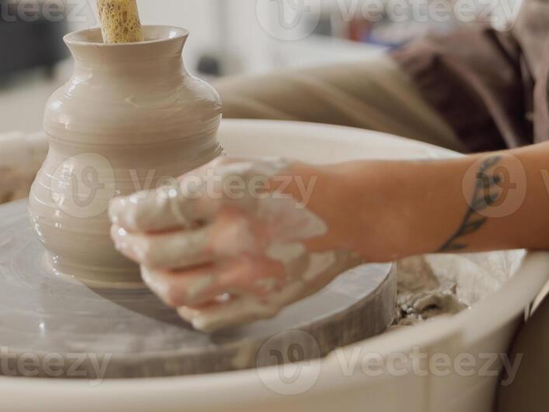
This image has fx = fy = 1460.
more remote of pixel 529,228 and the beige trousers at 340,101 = beige trousers at 340,101
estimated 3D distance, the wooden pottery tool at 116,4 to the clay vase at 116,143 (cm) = 8.7
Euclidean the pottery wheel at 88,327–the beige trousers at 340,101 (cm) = 37.3
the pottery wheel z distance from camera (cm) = 80.5
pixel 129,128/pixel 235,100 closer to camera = pixel 129,128
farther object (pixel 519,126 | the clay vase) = pixel 519,126
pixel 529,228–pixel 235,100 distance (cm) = 35.5
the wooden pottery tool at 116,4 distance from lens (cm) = 87.8
